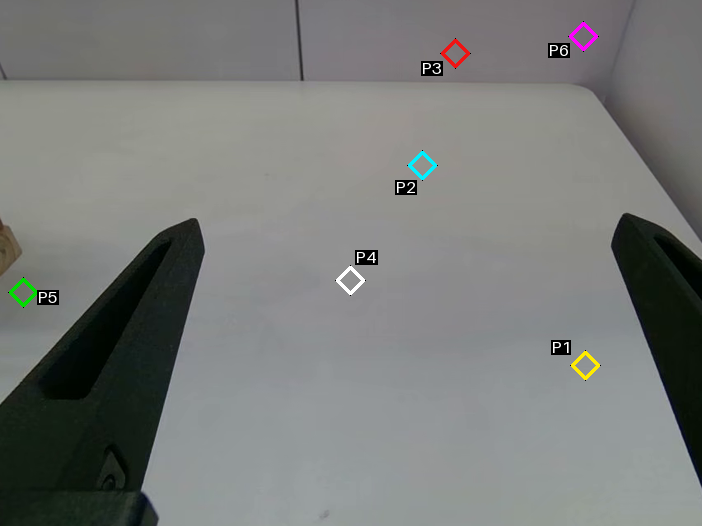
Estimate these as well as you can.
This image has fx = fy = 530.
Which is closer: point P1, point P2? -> Point P1.
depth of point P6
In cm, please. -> 64.4cm.
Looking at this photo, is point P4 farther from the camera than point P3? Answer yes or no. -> No.
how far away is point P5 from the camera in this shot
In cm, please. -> 39.9cm.
